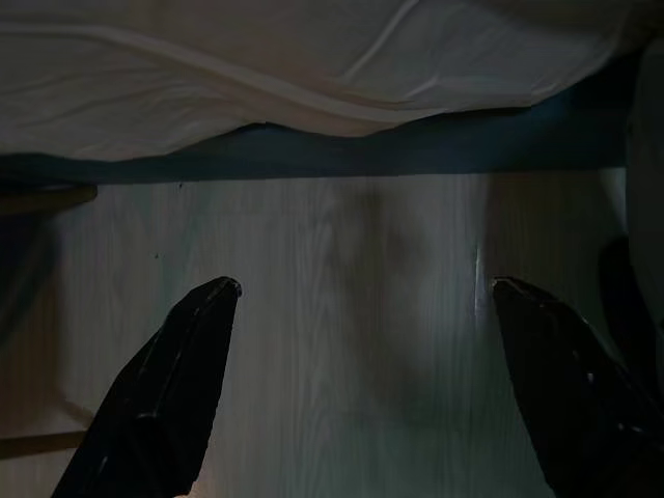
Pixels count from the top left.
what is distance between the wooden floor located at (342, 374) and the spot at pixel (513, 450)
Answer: 0.205 m
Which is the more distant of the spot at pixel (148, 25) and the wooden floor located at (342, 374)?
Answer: the wooden floor located at (342, 374)
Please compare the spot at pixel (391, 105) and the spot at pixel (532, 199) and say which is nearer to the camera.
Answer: the spot at pixel (391, 105)
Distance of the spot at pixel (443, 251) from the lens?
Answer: 0.497 m
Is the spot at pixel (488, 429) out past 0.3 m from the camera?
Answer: yes
